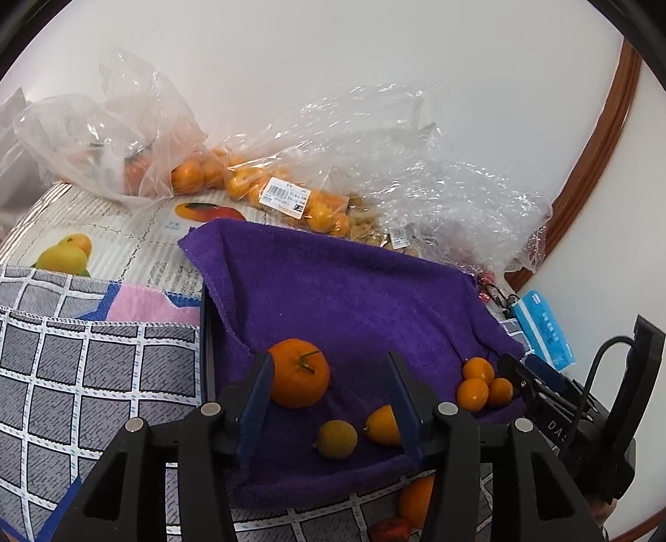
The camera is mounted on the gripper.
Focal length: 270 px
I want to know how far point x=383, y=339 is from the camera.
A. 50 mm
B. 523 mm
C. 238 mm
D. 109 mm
C.
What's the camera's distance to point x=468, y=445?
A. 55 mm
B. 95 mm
A.
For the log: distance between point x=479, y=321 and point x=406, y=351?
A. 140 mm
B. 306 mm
A.
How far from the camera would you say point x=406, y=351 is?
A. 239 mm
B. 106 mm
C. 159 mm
A.
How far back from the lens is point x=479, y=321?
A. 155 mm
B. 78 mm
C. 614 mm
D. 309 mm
D.
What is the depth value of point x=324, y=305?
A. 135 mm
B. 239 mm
B.
